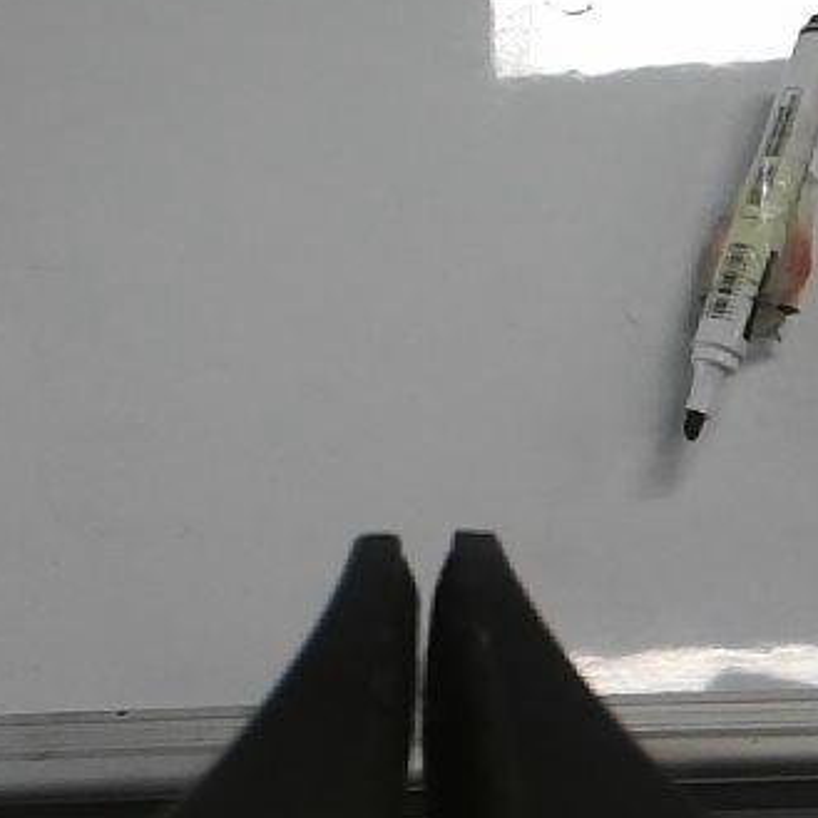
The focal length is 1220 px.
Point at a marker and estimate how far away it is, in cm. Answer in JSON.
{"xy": [762, 262], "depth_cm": 34.6}
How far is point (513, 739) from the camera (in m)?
0.079
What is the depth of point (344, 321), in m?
0.358
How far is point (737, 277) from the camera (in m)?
0.345
